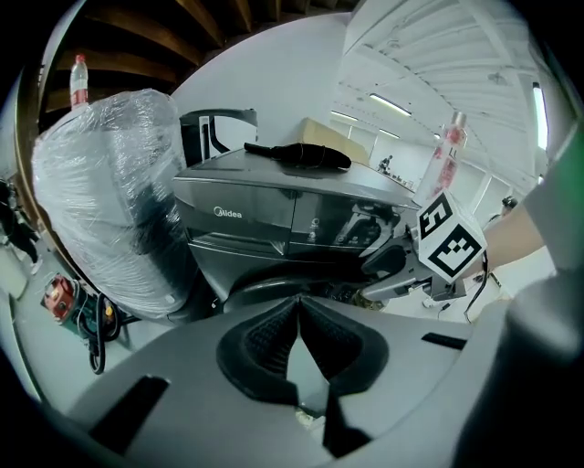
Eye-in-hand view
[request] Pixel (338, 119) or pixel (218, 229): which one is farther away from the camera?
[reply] pixel (338, 119)
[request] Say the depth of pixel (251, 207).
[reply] 196 mm
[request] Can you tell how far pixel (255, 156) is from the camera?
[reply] 351 mm
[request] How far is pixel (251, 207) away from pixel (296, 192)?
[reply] 69 mm
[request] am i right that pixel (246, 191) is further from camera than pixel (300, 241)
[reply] no
